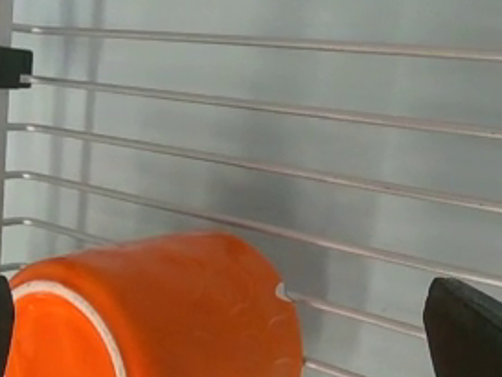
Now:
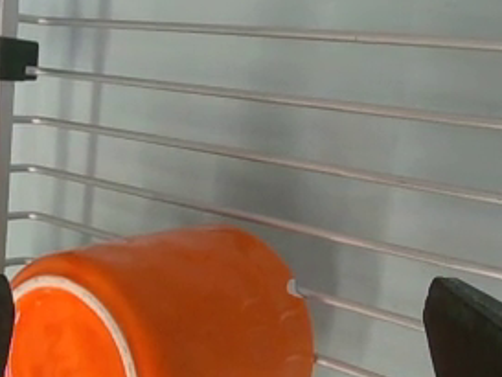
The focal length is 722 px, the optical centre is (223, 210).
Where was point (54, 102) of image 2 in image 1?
[48, 109]
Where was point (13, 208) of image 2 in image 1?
[8, 214]
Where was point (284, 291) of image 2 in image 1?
[273, 295]
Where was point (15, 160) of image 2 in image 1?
[10, 167]
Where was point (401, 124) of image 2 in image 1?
[389, 131]
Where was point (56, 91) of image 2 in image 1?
[50, 98]
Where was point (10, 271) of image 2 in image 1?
[5, 274]
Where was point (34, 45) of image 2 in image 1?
[28, 53]
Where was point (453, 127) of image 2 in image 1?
[439, 135]
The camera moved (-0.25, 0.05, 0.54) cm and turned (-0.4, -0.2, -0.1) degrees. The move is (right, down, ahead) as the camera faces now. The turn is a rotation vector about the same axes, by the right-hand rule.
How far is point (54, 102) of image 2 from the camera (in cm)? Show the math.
Same point in image 1: (48, 109)
Lens distortion: small
With the camera's turn undone = (48, 109) rotated by (0.4, 0.2, 0.1) degrees = (51, 104)
Parallax in x = 51 - 54 = -3 px, too small to triangulate
Depth ≈ 40.3 cm
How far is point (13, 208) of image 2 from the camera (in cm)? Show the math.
Same point in image 1: (8, 214)
Lens distortion: small
With the camera's turn undone = (8, 214) rotated by (0.4, 0.2, 0.1) degrees = (11, 209)
Parallax in x = 11 - 13 = -2 px, too small to triangulate
Depth ≈ 43.1 cm
